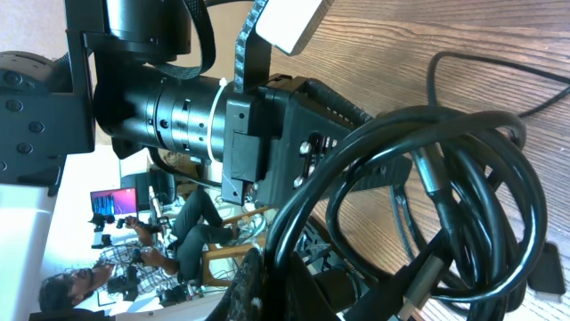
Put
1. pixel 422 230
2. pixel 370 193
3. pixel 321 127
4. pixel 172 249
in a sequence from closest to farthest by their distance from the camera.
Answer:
pixel 321 127, pixel 422 230, pixel 370 193, pixel 172 249

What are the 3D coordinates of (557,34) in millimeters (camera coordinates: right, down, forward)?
(242, -110, 253)

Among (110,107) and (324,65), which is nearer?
(110,107)

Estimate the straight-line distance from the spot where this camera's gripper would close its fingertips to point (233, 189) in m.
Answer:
0.075

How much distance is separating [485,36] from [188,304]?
43.6cm

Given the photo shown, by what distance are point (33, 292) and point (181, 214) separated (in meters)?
1.903

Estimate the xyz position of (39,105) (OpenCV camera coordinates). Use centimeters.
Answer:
(-12.8, -2.8, 15.1)

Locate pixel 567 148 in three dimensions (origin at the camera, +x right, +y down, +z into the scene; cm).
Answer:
(25.0, -0.9, 25.2)

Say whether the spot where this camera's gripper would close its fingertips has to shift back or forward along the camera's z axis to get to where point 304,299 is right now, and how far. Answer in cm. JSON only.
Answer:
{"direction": "back", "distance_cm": 3.2}

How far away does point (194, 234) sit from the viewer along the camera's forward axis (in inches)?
69.88

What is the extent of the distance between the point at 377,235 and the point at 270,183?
0.335 m

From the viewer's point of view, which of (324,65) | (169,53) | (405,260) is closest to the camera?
(169,53)

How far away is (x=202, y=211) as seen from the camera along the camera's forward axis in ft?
6.637

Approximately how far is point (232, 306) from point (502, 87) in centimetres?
34.4

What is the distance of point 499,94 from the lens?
0.960ft

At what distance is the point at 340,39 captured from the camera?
0.483 meters

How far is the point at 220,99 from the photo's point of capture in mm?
173

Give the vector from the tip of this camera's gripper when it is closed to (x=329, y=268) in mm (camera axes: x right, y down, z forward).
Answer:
(81, 157, 408)

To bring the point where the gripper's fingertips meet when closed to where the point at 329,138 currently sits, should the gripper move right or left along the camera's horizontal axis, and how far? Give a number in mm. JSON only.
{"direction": "right", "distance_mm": 27}

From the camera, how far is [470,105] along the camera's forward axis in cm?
31.7

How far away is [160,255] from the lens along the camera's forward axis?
1832 millimetres

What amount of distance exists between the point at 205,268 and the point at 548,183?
1.881m

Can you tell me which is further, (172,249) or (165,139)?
(172,249)

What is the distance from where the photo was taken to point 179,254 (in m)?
1.819

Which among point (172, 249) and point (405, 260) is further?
point (172, 249)

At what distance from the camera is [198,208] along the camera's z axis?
6.624ft

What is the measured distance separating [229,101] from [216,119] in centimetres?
2.7
